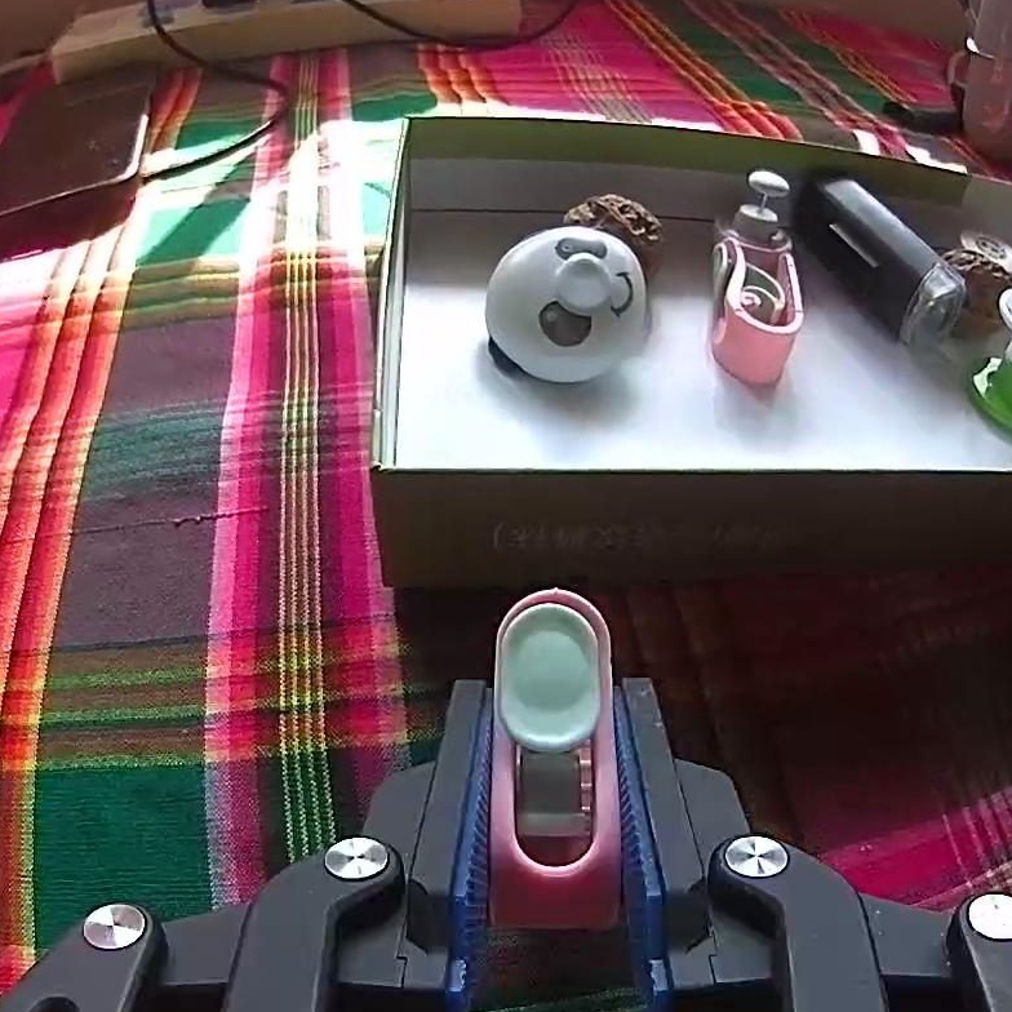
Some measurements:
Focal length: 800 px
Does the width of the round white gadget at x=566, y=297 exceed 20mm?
yes
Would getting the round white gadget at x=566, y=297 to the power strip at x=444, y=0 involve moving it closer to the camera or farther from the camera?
farther
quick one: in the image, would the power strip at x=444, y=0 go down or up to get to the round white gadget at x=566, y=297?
down
